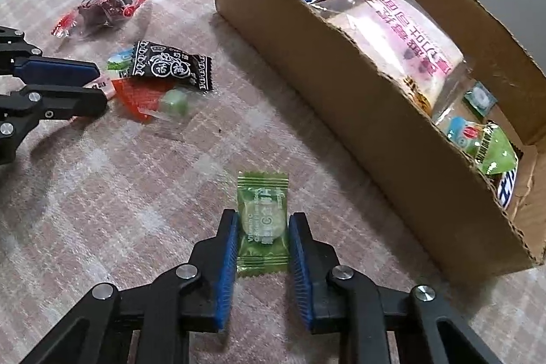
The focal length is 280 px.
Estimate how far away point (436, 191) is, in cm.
9.6
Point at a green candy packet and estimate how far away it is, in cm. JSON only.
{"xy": [262, 192], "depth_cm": 12.8}
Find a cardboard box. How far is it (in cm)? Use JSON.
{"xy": [431, 183], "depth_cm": 9.7}
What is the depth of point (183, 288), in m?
0.068
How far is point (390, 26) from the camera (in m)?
0.139
